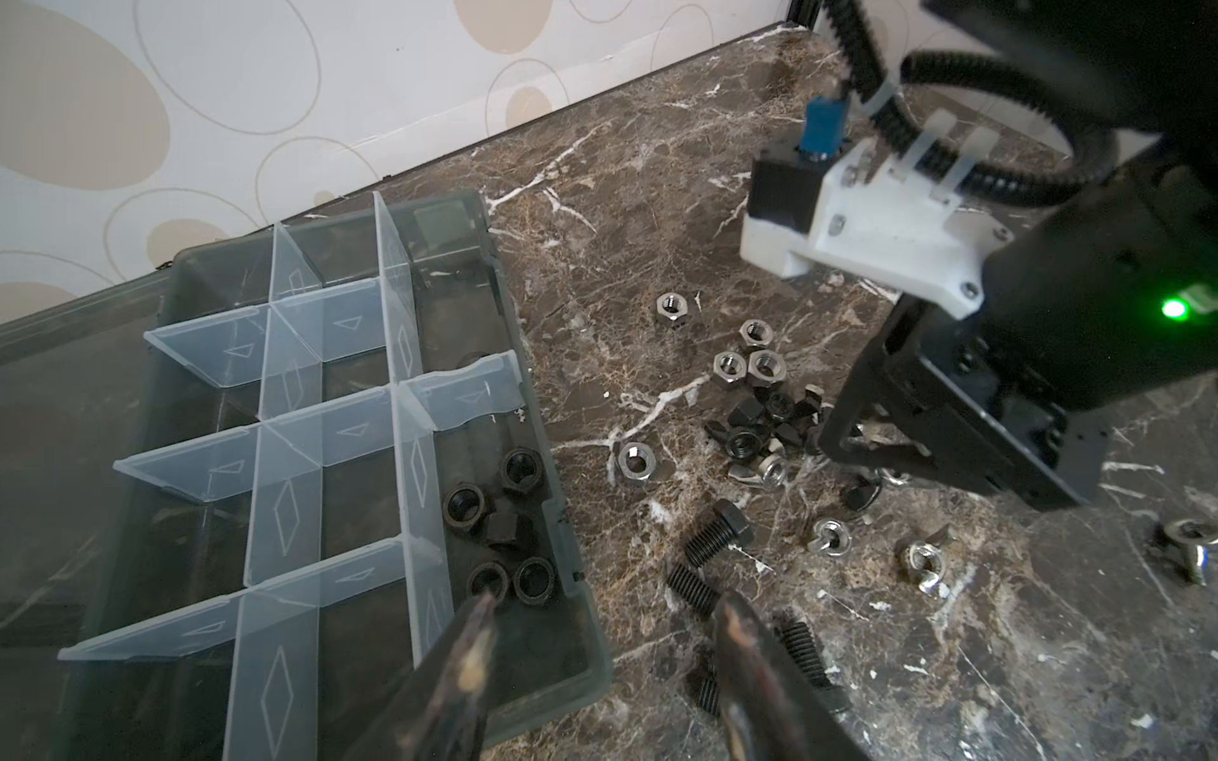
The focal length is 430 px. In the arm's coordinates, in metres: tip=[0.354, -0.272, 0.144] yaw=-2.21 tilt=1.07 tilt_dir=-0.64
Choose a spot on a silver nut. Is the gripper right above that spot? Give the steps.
Silver nut: pixel (767, 366)
Spot straight below the gripper: (605, 648)
Offset right in the picture ≈ 0.110 m
Offset up in the picture ≈ 0.154 m
Picture right, in the arm's axes = (cos(yaw), sin(yaw)) = (cos(-2.21), sin(-2.21)) = (-0.597, -0.803)
Picture up, in the arm's axes = (-sin(yaw), cos(yaw)) = (0.803, -0.597)
Move = offset right * picture right + offset up * picture up = 0.110 * (-0.597, -0.803) + 0.154 * (0.803, -0.597) = (0.058, -0.180) m
Goal = tip + move = (0.354, -0.272) + (0.058, -0.180) = (0.412, -0.452) m
Distance to move = sqrt(0.058^2 + (-0.180)^2) = 0.189 m
Lined up (within 0.02 m)? 0.189 >= 0.02, so no
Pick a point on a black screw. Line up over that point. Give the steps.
Black screw: pixel (729, 529)
Spot straight below the gripper: (605, 648)
Offset right in the picture ≈ 0.065 m
Offset up in the picture ≈ 0.051 m
Picture right, in the arm's axes = (cos(yaw), sin(yaw)) = (cos(-2.21), sin(-2.21)) = (-0.597, -0.803)
Picture up, in the arm's axes = (-sin(yaw), cos(yaw)) = (0.803, -0.597)
Move = offset right * picture right + offset up * picture up = 0.065 * (-0.597, -0.803) + 0.051 * (0.803, -0.597) = (0.002, -0.083) m
Goal = tip + move = (0.354, -0.272) + (0.002, -0.083) = (0.356, -0.355) m
Distance to move = sqrt(0.002^2 + (-0.083)^2) = 0.083 m
Lined up before the move (within 0.02 m)? 0.083 >= 0.02, so no
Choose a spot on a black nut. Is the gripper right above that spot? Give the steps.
Black nut: pixel (522, 471)
Spot straight below the gripper: (605, 648)
Offset right in the picture ≈ -0.046 m
Offset up in the picture ≈ 0.083 m
Picture right, in the arm's axes = (cos(yaw), sin(yaw)) = (cos(-2.21), sin(-2.21)) = (-0.597, -0.803)
Picture up, in the arm's axes = (-sin(yaw), cos(yaw)) = (0.803, -0.597)
Move = offset right * picture right + offset up * picture up = -0.046 * (-0.597, -0.803) + 0.083 * (0.803, -0.597) = (0.094, -0.013) m
Goal = tip + move = (0.354, -0.272) + (0.094, -0.013) = (0.448, -0.285) m
Distance to move = sqrt(0.094^2 + (-0.013)^2) = 0.095 m
Lined up (within 0.02 m)? 0.095 >= 0.02, so no
